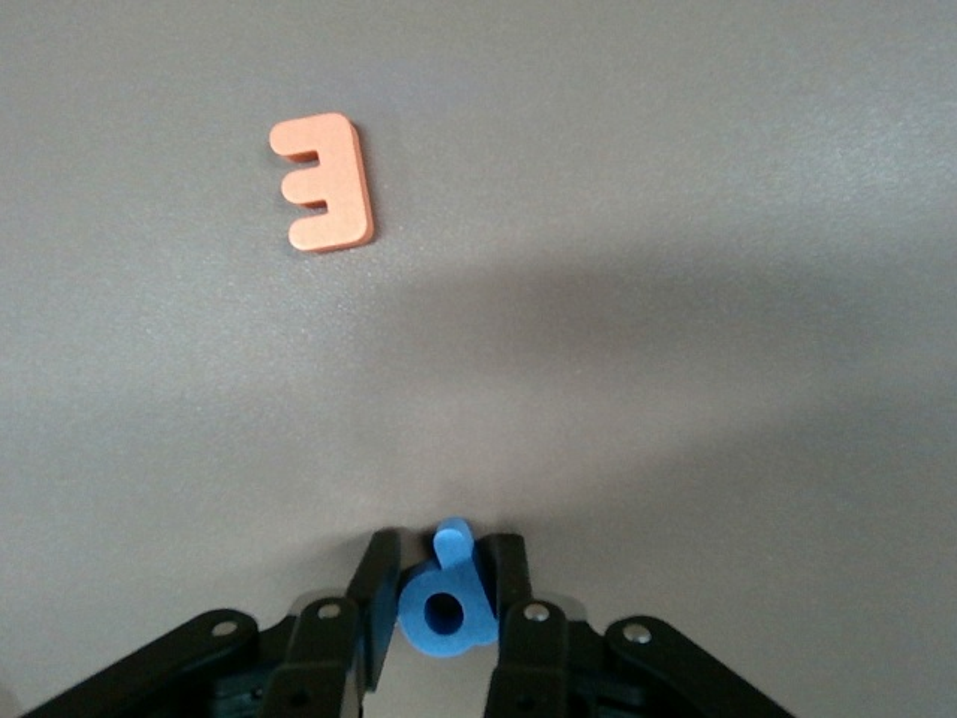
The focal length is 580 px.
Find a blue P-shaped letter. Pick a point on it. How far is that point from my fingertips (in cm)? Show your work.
Where the fingertips would meet: pixel (446, 584), depth ≈ 16.4 cm
Blue P-shaped letter: pixel (446, 617), depth ≈ 15.5 cm
Forward = object depth - fingertip depth = 15.5 - 16.4 = -0.9 cm
Right of the fingertips ≈ 0.0 cm
Down from the fingertips ≈ 0.5 cm
Straight-line distance = √(forward² + right² + down²) = √((-0.9)² + 0.0² + 0.5²) = 1.0 cm
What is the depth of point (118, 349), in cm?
15.7
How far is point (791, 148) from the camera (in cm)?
14.4
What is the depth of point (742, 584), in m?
0.16
